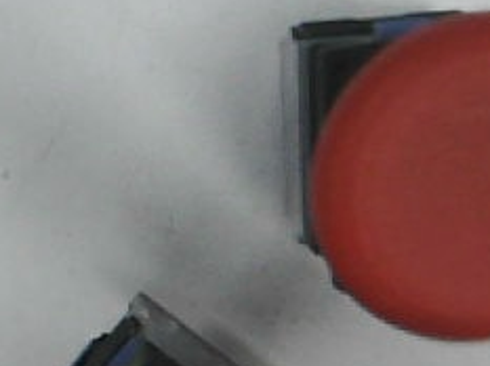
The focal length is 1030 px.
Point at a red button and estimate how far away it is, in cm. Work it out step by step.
Location: (482, 177)
Endpoints: (482, 13), (482, 337)
Span in pixels = 337 - 13 = 324 px
True span: about 3.7 cm
Distance from the camera = focal length * true span / span in pixels = 1030 * 3.7 / 324 = 11.8 cm
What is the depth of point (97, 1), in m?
0.18
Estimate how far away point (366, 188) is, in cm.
11.7
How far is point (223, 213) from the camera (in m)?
0.19
